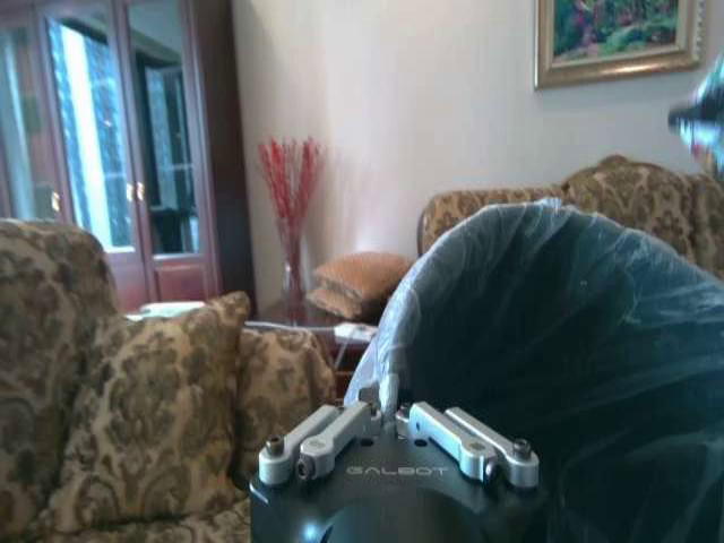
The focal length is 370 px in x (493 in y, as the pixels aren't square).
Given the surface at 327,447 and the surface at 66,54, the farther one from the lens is the surface at 66,54.
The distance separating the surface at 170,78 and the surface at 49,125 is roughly 0.8m.
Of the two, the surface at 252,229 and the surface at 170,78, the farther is the surface at 252,229.
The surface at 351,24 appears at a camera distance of 2.2m.
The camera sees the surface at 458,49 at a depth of 2.1m.
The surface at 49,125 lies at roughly 2.2m from the camera.
